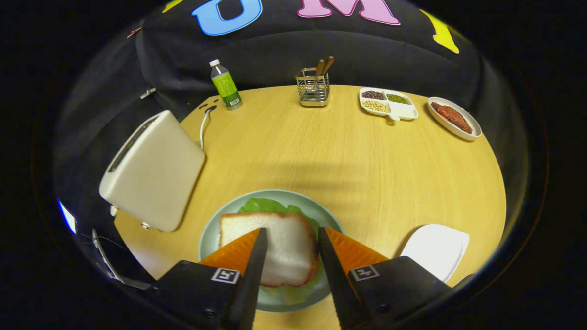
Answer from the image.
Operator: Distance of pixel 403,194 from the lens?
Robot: It's 20.2 cm away.
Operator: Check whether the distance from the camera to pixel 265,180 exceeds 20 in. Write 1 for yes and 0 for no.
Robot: 0
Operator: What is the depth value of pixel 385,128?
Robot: Around 31.0 cm.
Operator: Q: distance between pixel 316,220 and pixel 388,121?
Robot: Around 31.1 cm.
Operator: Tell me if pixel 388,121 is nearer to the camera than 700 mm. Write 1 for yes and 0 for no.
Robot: 1
